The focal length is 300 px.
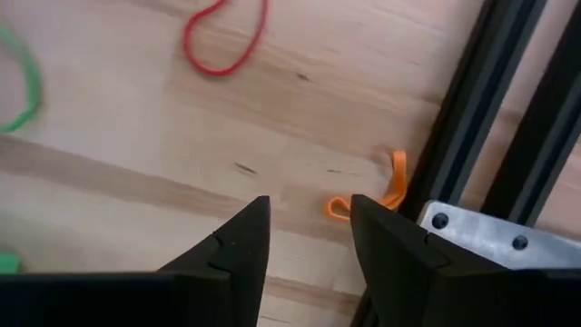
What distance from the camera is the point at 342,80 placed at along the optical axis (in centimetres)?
16.6

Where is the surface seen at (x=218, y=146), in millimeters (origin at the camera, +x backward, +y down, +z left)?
(-167, -10, 40)

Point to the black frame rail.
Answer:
[477,101]

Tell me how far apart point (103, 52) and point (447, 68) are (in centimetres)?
18.8

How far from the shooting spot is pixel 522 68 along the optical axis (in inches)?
6.83

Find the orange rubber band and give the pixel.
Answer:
(398,184)

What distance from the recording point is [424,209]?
0.531ft

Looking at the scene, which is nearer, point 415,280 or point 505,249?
point 415,280

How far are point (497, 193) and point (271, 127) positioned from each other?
0.144 metres

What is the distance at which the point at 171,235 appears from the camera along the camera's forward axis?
0.175 m

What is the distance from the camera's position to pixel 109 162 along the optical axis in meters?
0.162

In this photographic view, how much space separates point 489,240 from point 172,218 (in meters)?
0.183

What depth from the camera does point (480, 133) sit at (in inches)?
6.21

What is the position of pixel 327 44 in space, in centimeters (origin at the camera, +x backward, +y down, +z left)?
(-16.1, -6.5, -2.1)

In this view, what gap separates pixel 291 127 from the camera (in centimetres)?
16.9

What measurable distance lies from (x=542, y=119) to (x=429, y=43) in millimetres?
79

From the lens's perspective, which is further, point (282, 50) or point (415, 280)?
point (282, 50)

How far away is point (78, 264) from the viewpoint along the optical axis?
17.3 cm

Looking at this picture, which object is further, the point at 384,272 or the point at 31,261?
the point at 31,261
